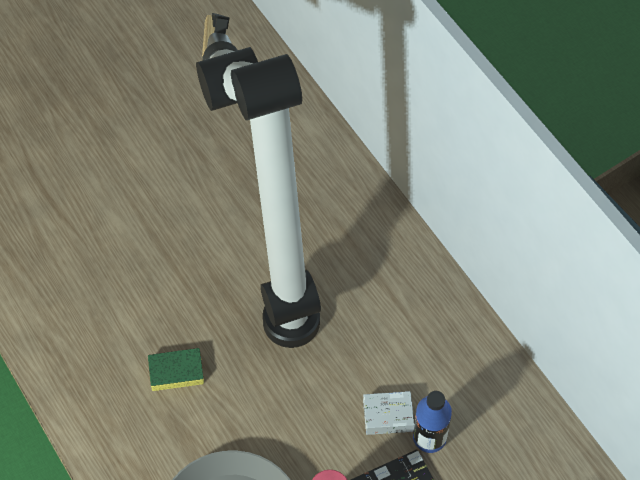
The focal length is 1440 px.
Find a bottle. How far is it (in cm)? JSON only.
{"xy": [432, 422], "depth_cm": 237.9}
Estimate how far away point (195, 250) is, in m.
2.688
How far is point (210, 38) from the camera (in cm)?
236.1
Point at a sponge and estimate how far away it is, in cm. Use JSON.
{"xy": [175, 369], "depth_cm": 253.0}
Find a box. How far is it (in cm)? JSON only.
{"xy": [388, 413], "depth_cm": 248.3}
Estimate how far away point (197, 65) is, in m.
2.205
